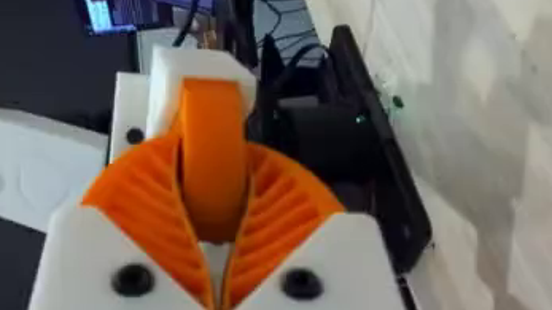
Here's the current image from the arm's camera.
Input: Is the gap between the camera and the surface at 468,127 smaller than 200 mm? Answer yes or no.
Output: No
Input: Looking at this photo, what's the depth of the surface at 26,19, in millimetres?
Output: ~3144 mm
Input: Which sits closer to the camera, the surface at 18,240 or the surface at 150,172, in this frame?
Output: The surface at 150,172
Input: What distance is the surface at 535,121 from the camera at, in millimetres?
Output: ~277 mm
